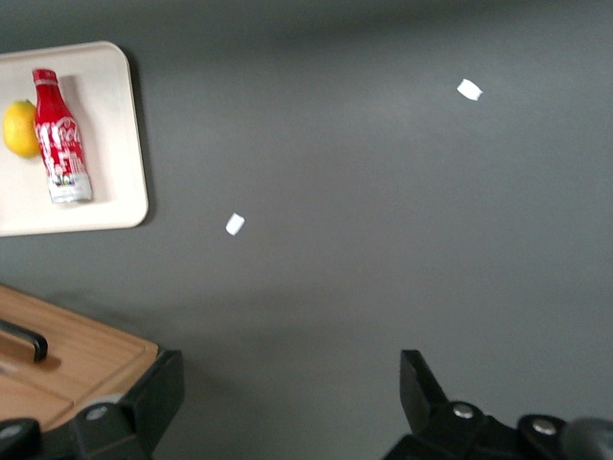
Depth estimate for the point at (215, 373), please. 58.3 cm
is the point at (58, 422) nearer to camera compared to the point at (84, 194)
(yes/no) yes
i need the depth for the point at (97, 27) 53.2 cm
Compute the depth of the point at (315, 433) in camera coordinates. 58.0 cm
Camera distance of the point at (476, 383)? 54.7 cm
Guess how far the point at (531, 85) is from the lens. 48.8 cm
